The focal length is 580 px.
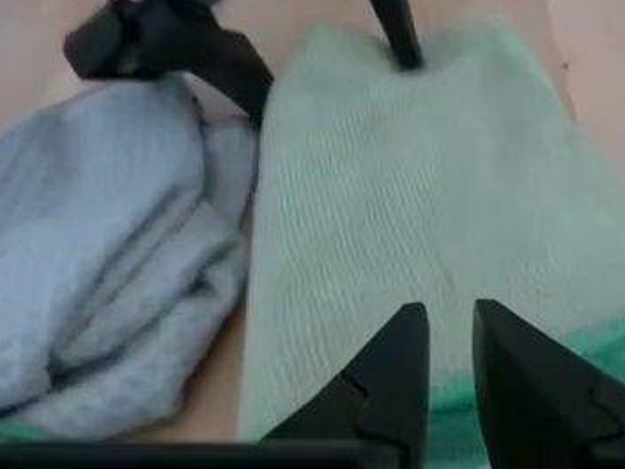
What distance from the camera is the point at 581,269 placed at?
16.2cm

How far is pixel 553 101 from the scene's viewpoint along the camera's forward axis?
220 millimetres

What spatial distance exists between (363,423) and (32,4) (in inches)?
17.62

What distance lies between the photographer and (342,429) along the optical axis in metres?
0.061

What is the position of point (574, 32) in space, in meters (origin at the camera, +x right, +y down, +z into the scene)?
(0.129, -0.100, 0.266)

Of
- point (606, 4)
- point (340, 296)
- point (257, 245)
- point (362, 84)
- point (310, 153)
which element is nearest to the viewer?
point (340, 296)

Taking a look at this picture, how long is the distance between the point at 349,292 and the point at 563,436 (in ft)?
0.400

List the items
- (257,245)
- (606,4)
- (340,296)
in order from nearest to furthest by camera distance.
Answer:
(340,296) < (257,245) < (606,4)

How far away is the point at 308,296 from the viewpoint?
0.602ft

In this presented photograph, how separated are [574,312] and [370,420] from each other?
0.112 metres

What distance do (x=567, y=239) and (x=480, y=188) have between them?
0.121 feet

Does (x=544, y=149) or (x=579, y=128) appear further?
(x=579, y=128)

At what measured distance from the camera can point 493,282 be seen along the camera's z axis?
0.169 metres

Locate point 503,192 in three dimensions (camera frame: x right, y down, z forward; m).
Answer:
(0.067, -0.015, 0.193)

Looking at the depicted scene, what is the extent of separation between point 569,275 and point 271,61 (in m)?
0.206

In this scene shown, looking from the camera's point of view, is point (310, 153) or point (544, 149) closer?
point (544, 149)

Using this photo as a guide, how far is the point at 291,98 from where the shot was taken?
0.248 m

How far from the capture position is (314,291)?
184 mm

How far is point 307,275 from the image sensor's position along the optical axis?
0.189 meters

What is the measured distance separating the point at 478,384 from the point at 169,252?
0.465 ft

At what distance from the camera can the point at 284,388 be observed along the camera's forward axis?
0.164m

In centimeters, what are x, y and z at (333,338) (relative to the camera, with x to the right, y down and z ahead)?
(0.7, 3.1, 17.1)

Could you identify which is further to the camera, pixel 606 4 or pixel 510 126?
pixel 606 4
